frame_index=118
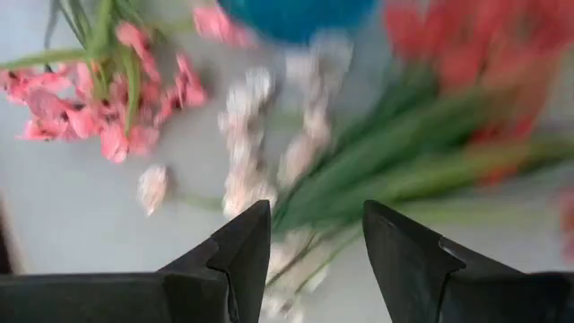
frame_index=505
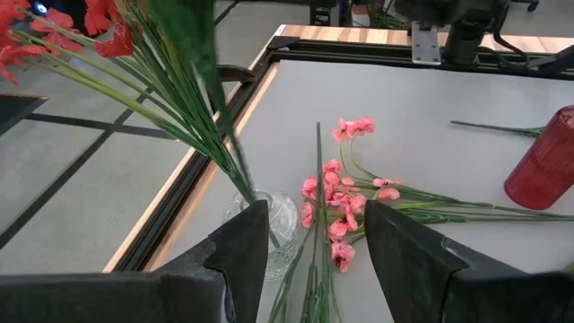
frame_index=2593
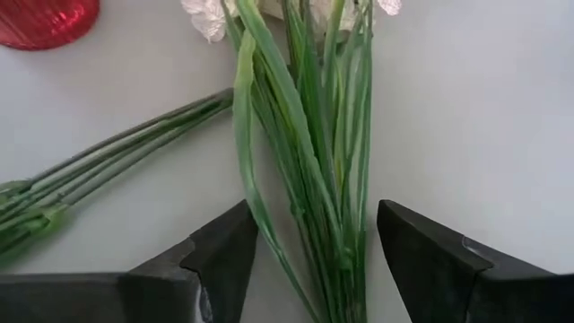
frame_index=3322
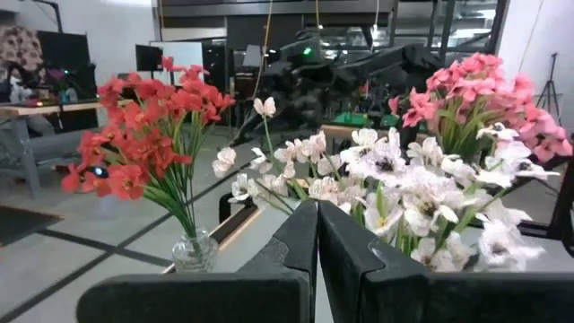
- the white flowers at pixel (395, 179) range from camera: 7.2 inches.
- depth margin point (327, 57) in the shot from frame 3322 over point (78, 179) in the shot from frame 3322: 11.0 inches.
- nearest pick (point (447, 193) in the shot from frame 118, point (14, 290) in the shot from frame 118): Point (14, 290) in the shot from frame 118.
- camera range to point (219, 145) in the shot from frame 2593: 4.5 inches.
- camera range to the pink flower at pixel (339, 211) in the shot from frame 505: 12.9 inches.
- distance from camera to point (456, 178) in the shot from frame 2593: 4.5 inches.
